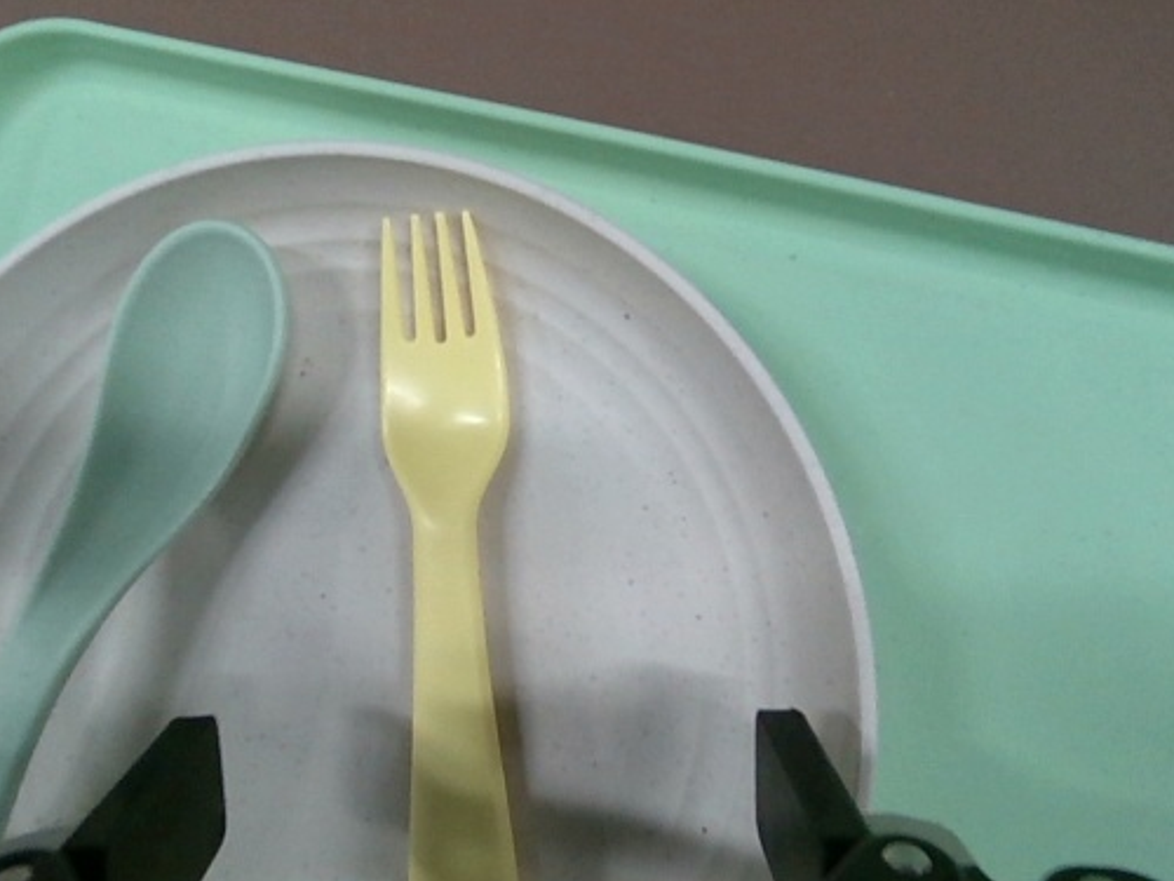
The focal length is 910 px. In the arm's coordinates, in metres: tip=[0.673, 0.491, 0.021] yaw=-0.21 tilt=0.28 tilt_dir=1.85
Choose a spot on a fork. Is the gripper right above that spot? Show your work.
Fork: at (442, 370)
Going straight down, the gripper lands at: (495, 724)
Offset right in the picture ≈ -0.010 m
Offset up in the picture ≈ 0.066 m
Picture right, in the arm's axes = (cos(yaw), sin(yaw)) = (cos(-0.21), sin(-0.21)) = (0.978, -0.208)
Picture up, in the arm's axes = (-sin(yaw), cos(yaw)) = (0.208, 0.978)
Move = offset right × picture right + offset up × picture up = -0.010 × (0.978, -0.208) + 0.066 × (0.208, 0.978) = (0.004, 0.067) m
New position = tip + move = (0.673, 0.491) + (0.004, 0.067) = (0.677, 0.558) m
Distance to move = √(0.004² + 0.067²) = 0.067 m
Lined up (within 0.02 m)? 0.067 ≥ 0.02, so no
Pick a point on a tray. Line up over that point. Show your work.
Tray: at (1043, 407)
Going straight down, the gripper lands at: (495, 724)
Offset right in the picture ≈ 0.106 m
Offset up in the picture ≈ 0.057 m
Picture right, in the arm's axes = (cos(yaw), sin(yaw)) = (cos(-0.21), sin(-0.21)) = (0.978, -0.208)
Picture up, in the arm's axes = (-sin(yaw), cos(yaw)) = (0.208, 0.978)
Move = offset right × picture right + offset up × picture up = 0.106 × (0.978, -0.208) + 0.057 × (0.208, 0.978) = (0.116, 0.034) m
New position = tip + move = (0.673, 0.491) + (0.116, 0.034) = (0.789, 0.525) m
Distance to move = √(0.116² + 0.034²) = 0.121 m
Lined up before the move (within 0.02 m)? 0.121 ≥ 0.02, so no
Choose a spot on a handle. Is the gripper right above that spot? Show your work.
Handle: at (463, 870)
Going straight down, the gripper lands at: (495, 724)
Offset right in the picture ≈ -0.006 m
Offset up in the picture ≈ -0.026 m
Picture right, in the arm's axes = (cos(yaw), sin(yaw)) = (cos(-0.21), sin(-0.21)) = (0.978, -0.208)
Picture up, in the arm's axes = (-sin(yaw), cos(yaw)) = (0.208, 0.978)
Move = offset right × picture right + offset up × picture up = -0.006 × (0.978, -0.208) + (-0.026) × (0.208, 0.978) = (-0.011, -0.024) m
New position = tip + move = (0.673, 0.491) + (-0.011, -0.024) = (0.662, 0.467) m
Distance to move = √((-0.011)² + (-0.024)²) = 0.026 m
Lined up (within 0.02 m)? 0.026 ≥ 0.02, so no
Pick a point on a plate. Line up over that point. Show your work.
Plate: at (672, 576)
Going straight down, the gripper lands at: (495, 724)
Offset right in the picture ≈ 0.033 m
Offset up in the picture ≈ 0.027 m
Picture right, in the arm's axes = (cos(yaw), sin(yaw)) = (cos(-0.21), sin(-0.21)) = (0.978, -0.208)
Picture up, in the arm's axes = (-sin(yaw), cos(yaw)) = (0.208, 0.978)
Move = offset right × picture right + offset up × picture up = 0.033 × (0.978, -0.208) + 0.027 × (0.208, 0.978) = (0.038, 0.020) m
New position = tip + move = (0.673, 0.491) + (0.038, 0.020) = (0.711, 0.511) m
Distance to move = √(0.038² + 0.020²) = 0.043 m
Lined up before the move (within 0.02 m)? 0.043 ≥ 0.02, so no
